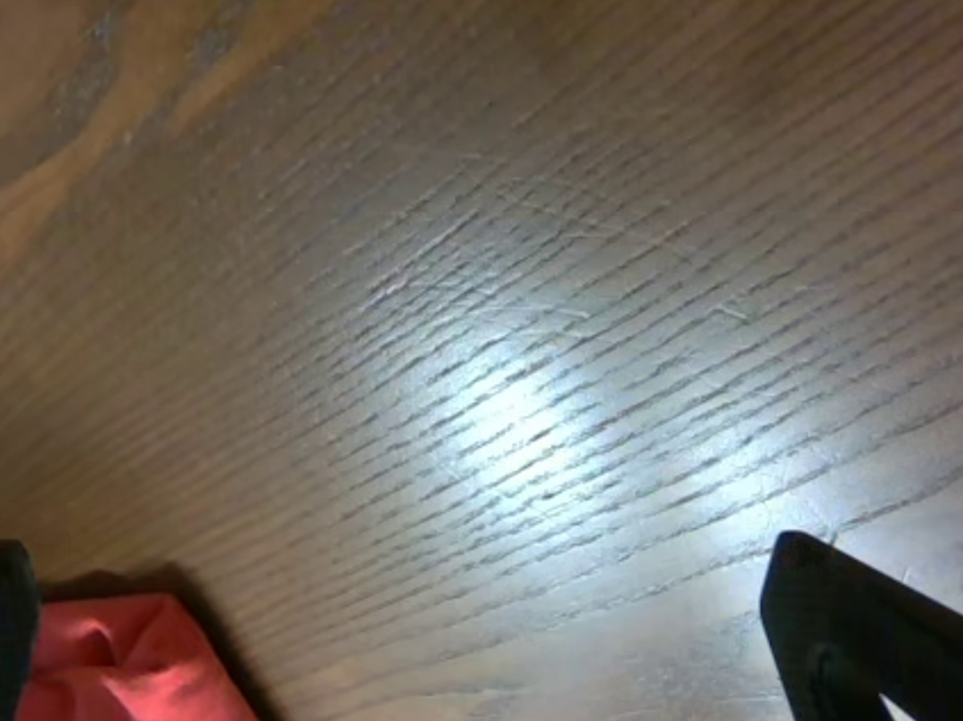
how far is the hand from the red cloth @ (130, 681) at the finger tips
approx. 15.5 cm
